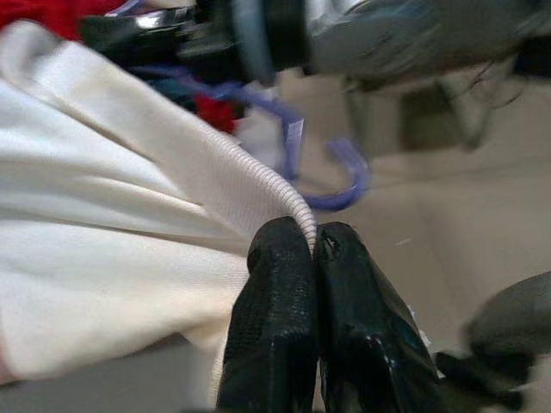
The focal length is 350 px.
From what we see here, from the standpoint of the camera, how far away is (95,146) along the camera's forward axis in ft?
0.439

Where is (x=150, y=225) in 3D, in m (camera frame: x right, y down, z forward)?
(-0.047, 0.007, 0.130)

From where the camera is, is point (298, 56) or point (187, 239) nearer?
point (187, 239)

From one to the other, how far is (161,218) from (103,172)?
2.9cm

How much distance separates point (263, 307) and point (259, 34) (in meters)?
0.159

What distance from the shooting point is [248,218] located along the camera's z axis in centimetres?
10.4

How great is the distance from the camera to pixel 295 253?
0.235ft

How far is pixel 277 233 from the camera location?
3.11 inches

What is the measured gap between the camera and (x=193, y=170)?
11.5 centimetres

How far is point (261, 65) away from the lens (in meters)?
0.191

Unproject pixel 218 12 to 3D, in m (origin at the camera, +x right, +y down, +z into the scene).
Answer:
(-0.031, -0.102, 0.183)

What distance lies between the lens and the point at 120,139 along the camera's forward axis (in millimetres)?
135

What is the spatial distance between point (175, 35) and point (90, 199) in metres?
0.110

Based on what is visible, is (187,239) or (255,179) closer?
(255,179)

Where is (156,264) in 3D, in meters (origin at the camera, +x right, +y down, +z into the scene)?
(-0.044, 0.021, 0.127)

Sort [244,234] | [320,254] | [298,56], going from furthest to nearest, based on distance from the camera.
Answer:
[298,56] → [244,234] → [320,254]

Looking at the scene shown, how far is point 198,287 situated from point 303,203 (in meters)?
0.053

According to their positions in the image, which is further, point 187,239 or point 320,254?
point 187,239

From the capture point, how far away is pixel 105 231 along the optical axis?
139 mm

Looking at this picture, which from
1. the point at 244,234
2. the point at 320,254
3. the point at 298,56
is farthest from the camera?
the point at 298,56

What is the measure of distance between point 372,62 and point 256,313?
165 millimetres

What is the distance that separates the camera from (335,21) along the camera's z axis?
6.81 inches
